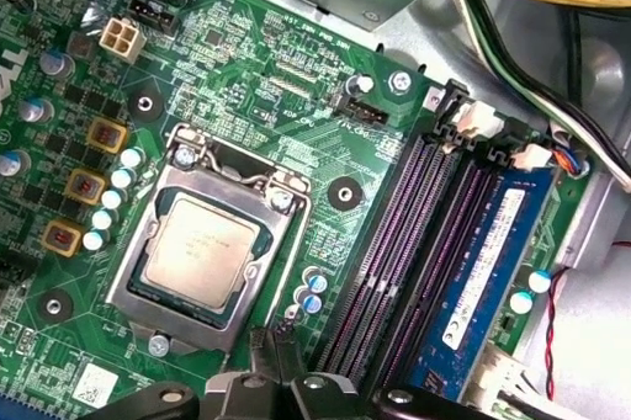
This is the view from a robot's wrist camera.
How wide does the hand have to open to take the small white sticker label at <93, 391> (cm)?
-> 1.2 cm
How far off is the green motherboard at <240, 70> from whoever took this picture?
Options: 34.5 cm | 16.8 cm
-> 16.8 cm
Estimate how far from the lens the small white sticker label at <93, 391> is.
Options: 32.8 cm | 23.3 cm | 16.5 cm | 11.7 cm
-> 16.5 cm
